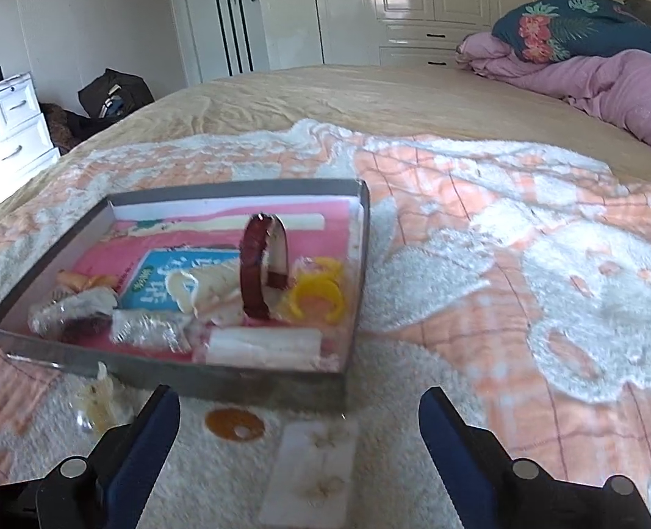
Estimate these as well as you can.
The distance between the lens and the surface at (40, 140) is 129.2cm.
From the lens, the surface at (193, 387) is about 20.1cm away.
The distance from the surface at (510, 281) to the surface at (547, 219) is 10.5cm.
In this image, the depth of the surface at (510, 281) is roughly 27.1cm.
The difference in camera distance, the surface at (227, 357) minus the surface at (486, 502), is 15.3cm.
